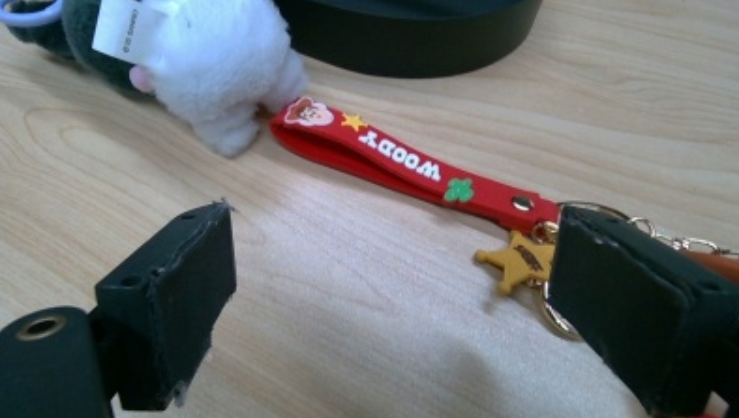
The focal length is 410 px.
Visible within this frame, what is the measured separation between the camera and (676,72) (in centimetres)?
20.4

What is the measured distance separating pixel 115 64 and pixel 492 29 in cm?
15.4

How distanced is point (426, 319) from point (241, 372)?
2.24 inches

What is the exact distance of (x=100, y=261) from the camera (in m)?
0.13

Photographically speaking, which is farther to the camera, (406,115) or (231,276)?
(406,115)

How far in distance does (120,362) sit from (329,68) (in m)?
0.16

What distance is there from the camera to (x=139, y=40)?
12.1 cm

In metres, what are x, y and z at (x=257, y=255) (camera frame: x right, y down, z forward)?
(-0.038, 0.016, 0.136)

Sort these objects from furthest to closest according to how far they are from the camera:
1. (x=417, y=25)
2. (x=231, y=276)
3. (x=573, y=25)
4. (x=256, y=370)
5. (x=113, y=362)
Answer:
(x=573, y=25)
(x=417, y=25)
(x=256, y=370)
(x=231, y=276)
(x=113, y=362)

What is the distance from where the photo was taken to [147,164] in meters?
0.16

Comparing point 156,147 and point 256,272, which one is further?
point 156,147

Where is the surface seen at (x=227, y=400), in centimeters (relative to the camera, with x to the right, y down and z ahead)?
(-3.9, 5.3, 11.1)

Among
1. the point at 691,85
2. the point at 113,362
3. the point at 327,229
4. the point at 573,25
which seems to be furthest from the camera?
the point at 573,25

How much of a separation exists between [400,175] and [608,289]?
0.08 m

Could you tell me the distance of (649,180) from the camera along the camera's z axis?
16.3cm

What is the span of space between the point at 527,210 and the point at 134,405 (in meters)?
0.12

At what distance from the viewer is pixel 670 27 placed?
22.7 cm

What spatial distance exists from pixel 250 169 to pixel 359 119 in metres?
0.05

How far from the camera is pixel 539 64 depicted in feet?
0.66

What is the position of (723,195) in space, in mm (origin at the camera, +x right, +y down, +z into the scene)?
(137, -5, 161)

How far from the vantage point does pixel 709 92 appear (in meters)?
0.20

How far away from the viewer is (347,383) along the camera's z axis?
115 mm

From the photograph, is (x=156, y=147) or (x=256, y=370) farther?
(x=156, y=147)
